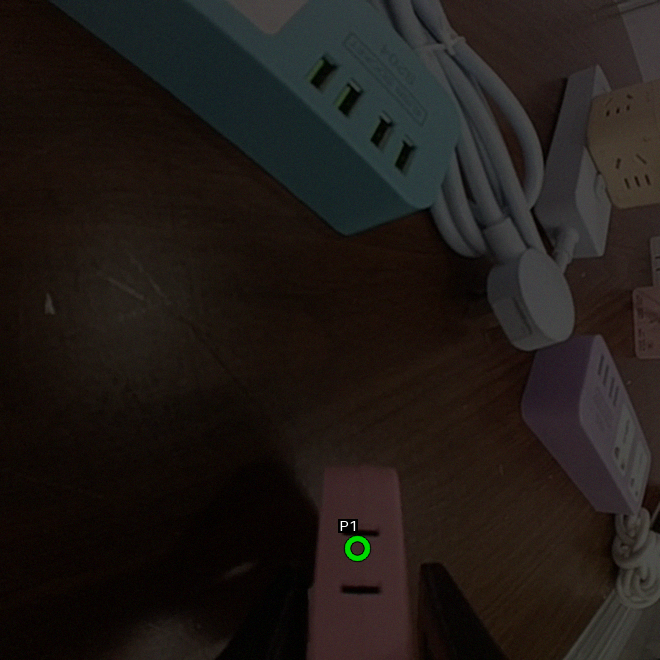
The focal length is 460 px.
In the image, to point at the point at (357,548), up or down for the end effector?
Looks like up.

